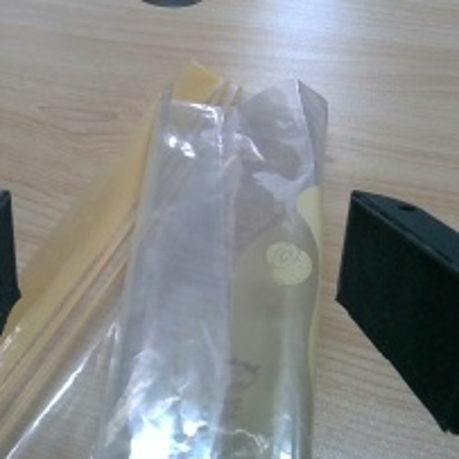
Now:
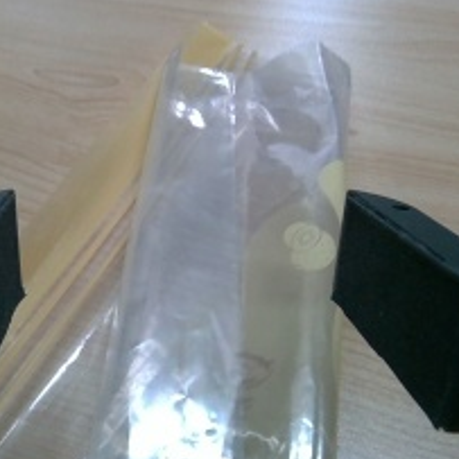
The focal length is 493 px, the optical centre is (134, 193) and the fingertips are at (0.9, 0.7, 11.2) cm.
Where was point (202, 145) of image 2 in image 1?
[193, 174]
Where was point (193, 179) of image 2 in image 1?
[185, 205]
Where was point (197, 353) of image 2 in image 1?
[191, 360]
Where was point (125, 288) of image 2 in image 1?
[126, 304]
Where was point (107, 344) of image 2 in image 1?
[110, 354]
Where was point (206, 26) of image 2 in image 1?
[196, 64]
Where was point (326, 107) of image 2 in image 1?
[304, 138]
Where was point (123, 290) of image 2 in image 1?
[124, 306]
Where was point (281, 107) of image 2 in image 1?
[264, 138]
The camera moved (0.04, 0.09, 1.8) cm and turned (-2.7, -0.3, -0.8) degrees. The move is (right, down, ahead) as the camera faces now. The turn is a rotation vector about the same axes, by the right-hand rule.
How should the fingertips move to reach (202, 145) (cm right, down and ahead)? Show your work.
Match in image 1: (193, 174)
Lens distortion: small
Without the rotation = (193, 174) rotated by (2.7, 0.3, 0.8) degrees = (196, 152)
Parallax in y = 152 - 145 = 7 px, too small to triangulate
Depth by eye ≈ 17.4 cm
Right of the camera = (x - centre x) × depth / focal length = (202 - 134) × 17.4 / 493 = 2.4 cm
Down from the camera = (y - centre y) × depth / focal length = (145 - 193) × 17.4 / 493 = -1.7 cm
From the fingertips = (right, down, depth) - fingertips = (2.4, -1.7, 17.4) - (0.9, 0.7, 11.2) = (1.5, -2.4, 6.2) cm
Between the fingers? no
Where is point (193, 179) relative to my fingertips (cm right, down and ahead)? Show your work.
Match in image 1: (185, 205)
Lens distortion: small
Without the rotation = (185, 205) rotated by (2.7, 0.3, 0.8) degrees = (188, 182)
Parallax in x = 188 - 193 = -5 px, too small to triangulate
Depth by eye ≈ 16.5 cm
Right of the camera = (x - centre x) × depth / focal length = (193 - 134) × 16.5 / 493 = 2.0 cm
Down from the camera = (y - centre y) × depth / focal length = (179 - 193) × 16.5 / 493 = -0.5 cm
From the fingertips = (right, down, depth) - fingertips = (2.0, -0.5, 16.5) - (0.9, 0.7, 11.2) = (1.1, -1.2, 5.3) cm
Between the fingers? no
